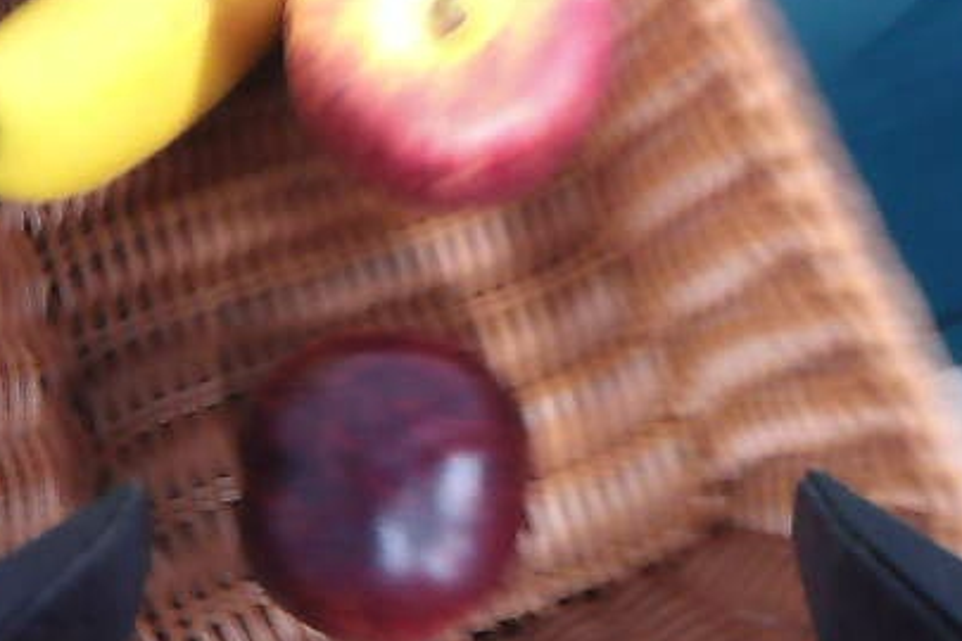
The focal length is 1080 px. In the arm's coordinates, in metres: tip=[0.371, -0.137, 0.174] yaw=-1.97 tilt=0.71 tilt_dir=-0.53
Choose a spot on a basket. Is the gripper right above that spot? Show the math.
Basket: at (699, 321)
Spot straight below the gripper: (438, 554)
Gap right in the image ≈ 0.064 m
Gap up in the image ≈ 0.055 m
Image right, in the arm's axes = (cos(yaw), sin(yaw)) = (cos(-1.97), sin(-1.97)) = (-0.389, -0.921)
Image up, in the arm's axes = (-sin(yaw), cos(yaw)) = (0.921, -0.389)
Move = gap right · image right + gap up · image up = 0.064 · (-0.389, -0.921) + 0.055 · (0.921, -0.389) = (0.026, -0.080) m
Goal = tip + move = (0.371, -0.137) + (0.026, -0.080) = (0.397, -0.217) m
Length of the move = √(0.026² + (-0.080)²) = 0.084 m
Lined up (within 0.02 m)? 0.084 ≥ 0.02, so no
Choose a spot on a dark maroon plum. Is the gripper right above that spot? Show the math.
Dark maroon plum: at (381, 440)
Spot straight below the gripper: (438, 554)
Gap right in the image ≈ -0.010 m
Gap up in the image ≈ 0.019 m
Image right, in the arm's axes = (cos(yaw), sin(yaw)) = (cos(-1.97), sin(-1.97)) = (-0.389, -0.921)
Image up, in the arm's axes = (-sin(yaw), cos(yaw)) = (0.921, -0.389)
Move = gap right · image right + gap up · image up = -0.010 · (-0.389, -0.921) + 0.019 · (0.921, -0.389) = (0.021, 0.002) m
Goal = tip + move = (0.371, -0.137) + (0.021, 0.002) = (0.392, -0.135) m
Length of the move = √(0.021² + 0.002²) = 0.021 m
Lined up (within 0.02 m)? 0.021 ≥ 0.02, so no
